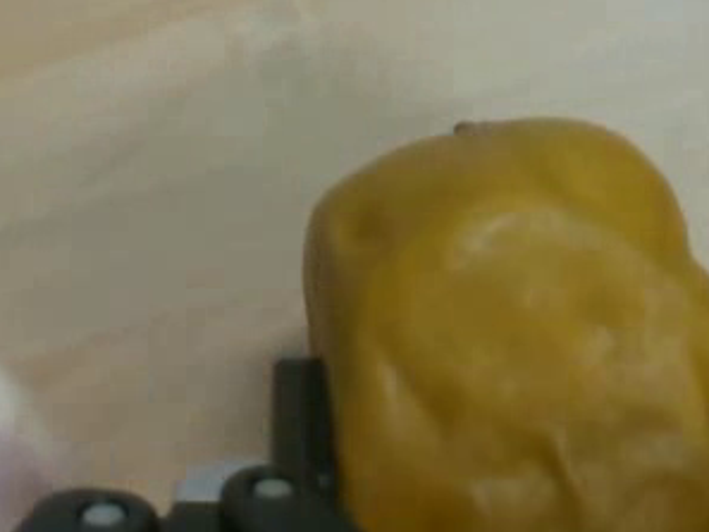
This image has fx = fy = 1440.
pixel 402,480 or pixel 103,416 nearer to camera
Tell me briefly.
Closer: pixel 402,480
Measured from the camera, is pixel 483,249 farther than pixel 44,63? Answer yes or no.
No.
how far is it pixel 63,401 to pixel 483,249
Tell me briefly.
Around 13.4 centimeters.
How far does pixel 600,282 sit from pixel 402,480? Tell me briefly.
Roughly 3.0 centimeters.
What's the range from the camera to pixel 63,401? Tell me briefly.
Approximately 27.0 centimeters.
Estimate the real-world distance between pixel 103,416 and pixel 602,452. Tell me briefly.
Estimated: 13.9 centimeters.
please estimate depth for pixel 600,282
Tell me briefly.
I'd say 15.7 centimeters.
